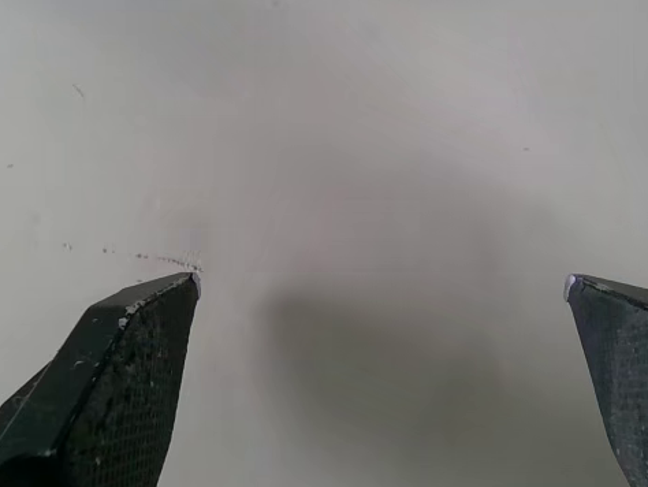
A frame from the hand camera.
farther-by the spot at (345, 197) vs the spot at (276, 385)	0.8 inches
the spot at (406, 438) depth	4.2 inches
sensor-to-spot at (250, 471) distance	3.9 inches
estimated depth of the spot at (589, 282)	3.7 inches
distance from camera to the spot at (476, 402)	4.3 inches
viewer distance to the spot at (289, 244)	4.9 inches
